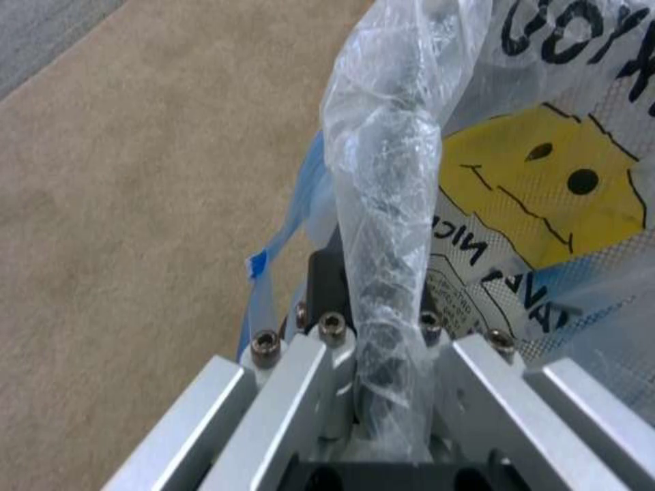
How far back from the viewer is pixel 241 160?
1.911 ft

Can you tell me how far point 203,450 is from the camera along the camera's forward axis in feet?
0.23

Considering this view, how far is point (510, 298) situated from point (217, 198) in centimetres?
43.9

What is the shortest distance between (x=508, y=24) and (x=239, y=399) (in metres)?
0.14

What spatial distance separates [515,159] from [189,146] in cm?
53.5

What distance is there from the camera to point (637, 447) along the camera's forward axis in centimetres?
6.3

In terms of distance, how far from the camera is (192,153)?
574mm

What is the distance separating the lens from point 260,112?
646 millimetres

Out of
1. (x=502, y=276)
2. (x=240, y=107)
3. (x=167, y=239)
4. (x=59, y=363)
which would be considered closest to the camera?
(x=502, y=276)

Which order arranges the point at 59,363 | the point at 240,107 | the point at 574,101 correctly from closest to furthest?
the point at 574,101, the point at 59,363, the point at 240,107

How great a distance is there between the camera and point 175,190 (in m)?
0.53

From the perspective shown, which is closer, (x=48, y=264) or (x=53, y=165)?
(x=48, y=264)

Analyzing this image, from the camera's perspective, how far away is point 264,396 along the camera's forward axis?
7.4cm

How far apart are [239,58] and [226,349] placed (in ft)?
1.63

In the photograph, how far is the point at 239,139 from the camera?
0.60 metres

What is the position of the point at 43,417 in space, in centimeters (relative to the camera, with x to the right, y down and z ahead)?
(-32.4, 14.5, 36.8)

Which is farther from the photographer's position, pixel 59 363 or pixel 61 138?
pixel 61 138

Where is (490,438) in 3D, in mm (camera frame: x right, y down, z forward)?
(37, 33, 75)

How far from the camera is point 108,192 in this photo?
513mm

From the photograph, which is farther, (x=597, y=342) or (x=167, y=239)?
(x=167, y=239)

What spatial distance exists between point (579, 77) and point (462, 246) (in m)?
0.12

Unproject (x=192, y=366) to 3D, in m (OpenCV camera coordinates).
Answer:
(-0.174, 0.114, 0.418)

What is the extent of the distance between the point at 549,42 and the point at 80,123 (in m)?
0.68
